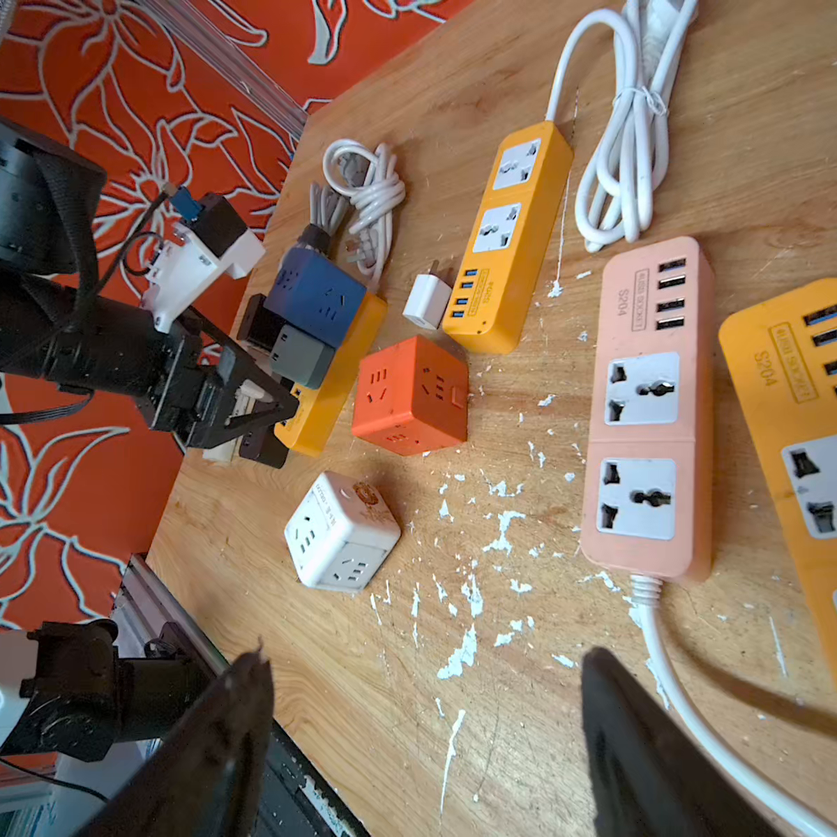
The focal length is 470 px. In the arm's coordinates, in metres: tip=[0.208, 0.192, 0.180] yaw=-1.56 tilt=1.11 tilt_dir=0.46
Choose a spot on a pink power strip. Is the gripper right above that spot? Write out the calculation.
Pink power strip: at (648, 455)
Where the gripper would land: (667, 674)
Offset right in the picture ≈ 0.014 m, ignoring height (the point only appears left of the landing spot because of the viewpoint)
Offset up in the picture ≈ 0.084 m
Picture right, in the arm's axes = (cos(yaw), sin(yaw)) = (cos(-1.56), sin(-1.56)) = (0.011, -1.000)
Picture up, in the arm's axes = (-sin(yaw), cos(yaw)) = (1.000, 0.011)
Move = offset right * picture right + offset up * picture up = 0.014 * (0.011, -1.000) + 0.084 * (1.000, 0.011) = (0.084, -0.013) m
New position = tip + move = (0.208, 0.192) + (0.084, -0.013) = (0.292, 0.179) m
Distance to move = sqrt(0.084^2 + (-0.013)^2) = 0.085 m
Lined up (within 0.02 m)? 0.085 >= 0.02, so no
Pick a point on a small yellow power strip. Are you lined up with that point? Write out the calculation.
Small yellow power strip: at (527, 181)
Where the gripper would land: (667, 674)
Offset right in the picture ≈ -0.026 m
Offset up in the picture ≈ 0.287 m
Picture right, in the arm's axes = (cos(yaw), sin(yaw)) = (cos(-1.56), sin(-1.56)) = (0.011, -1.000)
Picture up, in the arm's axes = (-sin(yaw), cos(yaw)) = (1.000, 0.011)
Move = offset right * picture right + offset up * picture up = -0.026 * (0.011, -1.000) + 0.287 * (1.000, 0.011) = (0.287, 0.029) m
New position = tip + move = (0.208, 0.192) + (0.287, 0.029) = (0.495, 0.221) m
Distance to move = sqrt(0.287^2 + 0.029^2) = 0.288 m
Lined up (within 0.02 m)? 0.288 >= 0.02, so no
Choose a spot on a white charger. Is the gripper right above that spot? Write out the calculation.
White charger: at (341, 533)
Where the gripper would land: (667, 674)
Offset right in the picture ≈ -0.177 m
Offset up in the picture ≈ 0.075 m
Picture right, in the arm's axes = (cos(yaw), sin(yaw)) = (cos(-1.56), sin(-1.56)) = (0.011, -1.000)
Picture up, in the arm's axes = (-sin(yaw), cos(yaw)) = (1.000, 0.011)
Move = offset right * picture right + offset up * picture up = -0.177 * (0.011, -1.000) + 0.075 * (1.000, 0.011) = (0.073, 0.178) m
New position = tip + move = (0.208, 0.192) + (0.073, 0.178) = (0.281, 0.370) m
Distance to move = sqrt(0.073^2 + 0.178^2) = 0.192 m
Lined up (within 0.02 m)? 0.192 >= 0.02, so no
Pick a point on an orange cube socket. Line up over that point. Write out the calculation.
Orange cube socket: at (411, 379)
Where the gripper would land: (667, 674)
Offset right in the picture ≈ -0.111 m
Offset up in the picture ≈ 0.157 m
Picture right, in the arm's axes = (cos(yaw), sin(yaw)) = (cos(-1.56), sin(-1.56)) = (0.011, -1.000)
Picture up, in the arm's axes = (-sin(yaw), cos(yaw)) = (1.000, 0.011)
Move = offset right * picture right + offset up * picture up = -0.111 * (0.011, -1.000) + 0.157 * (1.000, 0.011) = (0.156, 0.113) m
New position = tip + move = (0.208, 0.192) + (0.156, 0.113) = (0.364, 0.305) m
Distance to move = sqrt(0.156^2 + 0.113^2) = 0.193 m
Lined up already (within 0.02 m)? 0.193 >= 0.02, so no
